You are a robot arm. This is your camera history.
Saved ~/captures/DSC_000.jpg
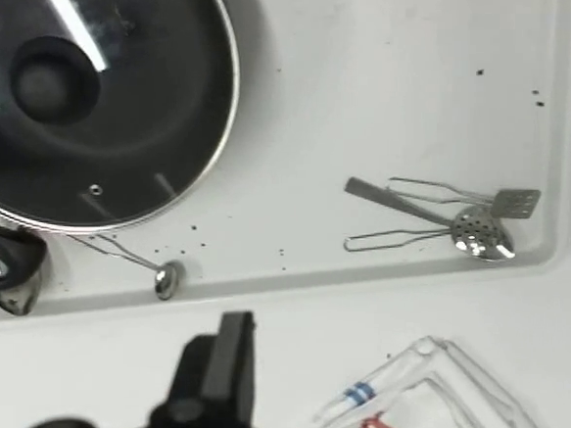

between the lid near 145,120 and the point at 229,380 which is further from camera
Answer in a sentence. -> For the lid near 145,120 versus the point at 229,380, the deeper object is the lid near 145,120.
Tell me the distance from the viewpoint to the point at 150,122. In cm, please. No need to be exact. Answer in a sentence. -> The point at 150,122 lies at roughly 63 cm from the camera.
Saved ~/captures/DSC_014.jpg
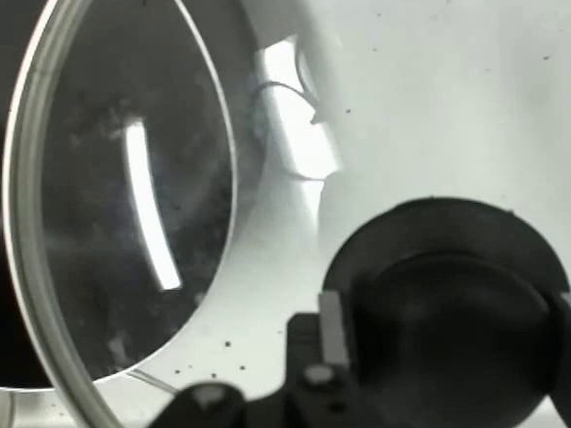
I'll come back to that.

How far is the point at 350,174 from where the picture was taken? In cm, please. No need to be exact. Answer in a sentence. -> By my estimate, the point at 350,174 is 38 cm from the camera.
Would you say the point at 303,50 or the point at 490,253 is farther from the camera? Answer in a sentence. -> Out of the point at 303,50 and the point at 490,253, the one further from the camera is the point at 303,50.
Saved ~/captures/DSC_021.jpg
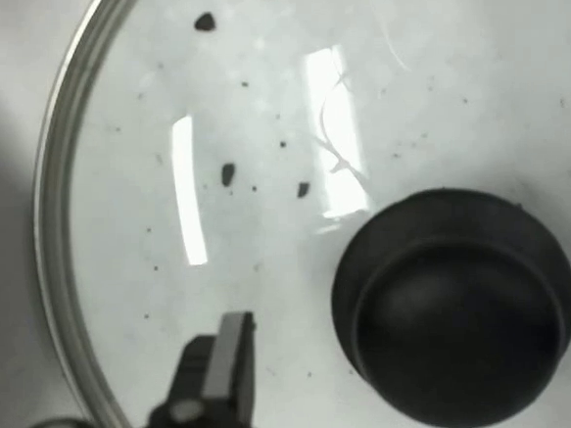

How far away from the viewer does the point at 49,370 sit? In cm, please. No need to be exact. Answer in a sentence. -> The point at 49,370 is at a depth of 25 cm.
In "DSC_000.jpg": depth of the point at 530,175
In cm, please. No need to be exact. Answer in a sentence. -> The point at 530,175 is at a depth of 64 cm.
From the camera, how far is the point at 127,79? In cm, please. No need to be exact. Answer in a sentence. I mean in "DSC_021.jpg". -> The distance from the camera to the point at 127,79 is 22 cm.
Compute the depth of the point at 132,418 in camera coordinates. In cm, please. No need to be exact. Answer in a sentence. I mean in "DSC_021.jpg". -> Along the camera's viewing axis, the point at 132,418 is 24 cm out.
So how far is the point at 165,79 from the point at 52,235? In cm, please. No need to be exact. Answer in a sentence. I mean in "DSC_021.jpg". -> Between the point at 165,79 and the point at 52,235, the distance is 6 cm.
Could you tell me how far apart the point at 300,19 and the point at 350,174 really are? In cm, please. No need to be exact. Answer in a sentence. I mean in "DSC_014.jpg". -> The Euclidean distance from the point at 300,19 to the point at 350,174 measures 8 cm.
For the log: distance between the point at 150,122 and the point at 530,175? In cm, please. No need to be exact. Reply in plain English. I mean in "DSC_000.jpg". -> Straight-line distance, the point at 150,122 to the point at 530,175: 34 cm.
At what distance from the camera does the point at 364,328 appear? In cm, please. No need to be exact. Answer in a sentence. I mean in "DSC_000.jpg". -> Looking through the camera, the point at 364,328 is about 70 cm away.
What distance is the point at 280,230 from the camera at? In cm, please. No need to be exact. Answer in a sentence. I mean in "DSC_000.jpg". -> Relative to the camera, the point at 280,230 sits at a depth of 67 cm.
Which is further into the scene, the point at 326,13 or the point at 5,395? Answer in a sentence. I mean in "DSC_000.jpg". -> Measured from the camera, the farther of the point at 326,13 and the point at 5,395 is the point at 5,395.
